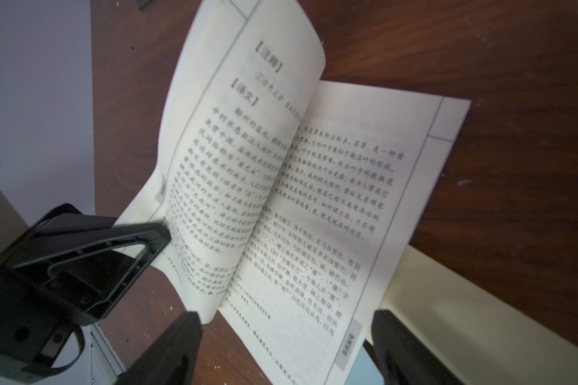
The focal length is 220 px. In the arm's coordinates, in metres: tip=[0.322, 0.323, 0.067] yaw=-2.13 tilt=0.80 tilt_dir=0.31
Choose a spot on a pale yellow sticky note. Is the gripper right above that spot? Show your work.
Pale yellow sticky note: pixel (461, 300)
Where the gripper would land: (325, 282)
Error right in the image ~ 0.064 m
Error up in the image ~ 0.007 m (measured parallel to the ground, though from here the point appears below the landing spot)
Image right, in the arm's axes = (cos(yaw), sin(yaw)) = (cos(-2.13), sin(-2.13)) = (-0.531, -0.848)
Image up, in the arm's axes = (-sin(yaw), cos(yaw)) = (0.848, -0.531)
Move = error right * image right + error up * image up = 0.064 * (-0.531, -0.848) + 0.007 * (0.848, -0.531) = (-0.028, -0.058) m
Goal = tip + move = (0.322, 0.323) + (-0.028, -0.058) = (0.294, 0.265) m
Distance to move = sqrt((-0.028)**2 + (-0.058)**2) = 0.064 m
Lined up (within 0.02 m)? 0.064 >= 0.02, so no
